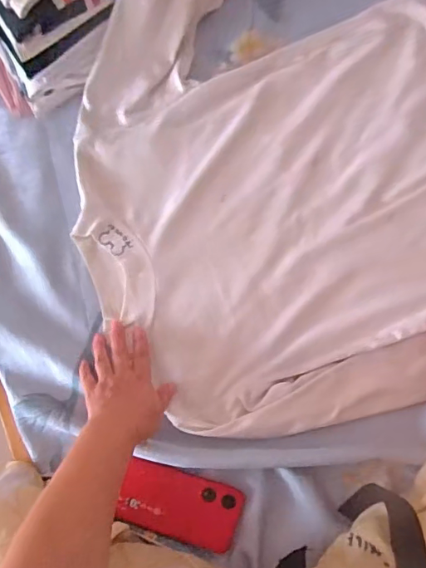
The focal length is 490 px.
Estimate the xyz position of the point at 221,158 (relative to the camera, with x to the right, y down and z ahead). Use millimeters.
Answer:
(6, -143, 660)

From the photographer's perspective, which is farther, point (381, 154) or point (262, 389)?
point (381, 154)

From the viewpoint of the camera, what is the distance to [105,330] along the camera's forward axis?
0.604 meters

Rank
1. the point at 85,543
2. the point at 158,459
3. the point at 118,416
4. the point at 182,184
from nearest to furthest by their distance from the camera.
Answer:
the point at 85,543
the point at 118,416
the point at 158,459
the point at 182,184

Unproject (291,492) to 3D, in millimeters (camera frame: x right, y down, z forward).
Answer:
(92, 242, 543)

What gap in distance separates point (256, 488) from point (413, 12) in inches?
23.06

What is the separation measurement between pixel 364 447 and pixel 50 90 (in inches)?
22.95

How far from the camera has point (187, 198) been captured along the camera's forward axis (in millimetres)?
651

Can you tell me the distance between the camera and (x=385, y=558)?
44.5 centimetres

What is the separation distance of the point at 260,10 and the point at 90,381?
50.0 centimetres

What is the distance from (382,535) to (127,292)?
15.48 inches

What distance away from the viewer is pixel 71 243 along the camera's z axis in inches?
25.07

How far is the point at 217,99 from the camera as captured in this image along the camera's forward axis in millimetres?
677

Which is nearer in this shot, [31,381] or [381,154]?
[31,381]

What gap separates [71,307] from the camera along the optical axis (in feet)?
2.012

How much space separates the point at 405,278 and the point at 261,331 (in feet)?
0.574

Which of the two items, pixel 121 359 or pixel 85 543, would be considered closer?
pixel 85 543

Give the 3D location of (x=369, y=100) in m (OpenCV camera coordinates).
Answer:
(0.179, -0.202, 0.673)

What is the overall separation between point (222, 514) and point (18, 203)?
474 millimetres

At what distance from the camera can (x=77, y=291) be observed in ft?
2.033

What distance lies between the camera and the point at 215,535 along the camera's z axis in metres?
0.528

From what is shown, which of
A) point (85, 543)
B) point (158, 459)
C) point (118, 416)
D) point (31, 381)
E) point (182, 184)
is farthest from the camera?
point (182, 184)

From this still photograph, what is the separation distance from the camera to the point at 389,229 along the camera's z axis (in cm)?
63.3
